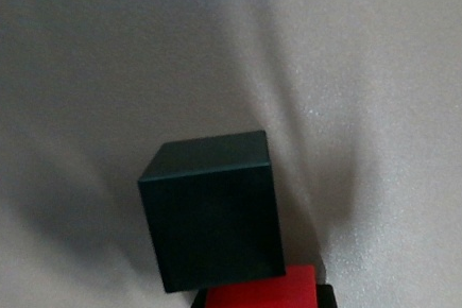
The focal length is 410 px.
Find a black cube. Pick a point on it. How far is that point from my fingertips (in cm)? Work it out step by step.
Where the fingertips would meet: pixel (266, 306), depth: about 16.4 cm
Black cube: pixel (207, 189), depth: about 10.7 cm
Ahead = object depth - fingertip depth = 10.7 - 16.4 = -5.7 cm
Right of the fingertips: about -1.2 cm
Down from the fingertips: about -5.1 cm
Distance = sqrt(ahead^2 + right^2 + down^2) = sqrt((-5.7)^2 + (-1.2)^2 + (-5.1)^2) = 7.7 cm
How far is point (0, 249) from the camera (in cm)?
14.0
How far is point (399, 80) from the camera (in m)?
0.136
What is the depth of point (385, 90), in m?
0.136
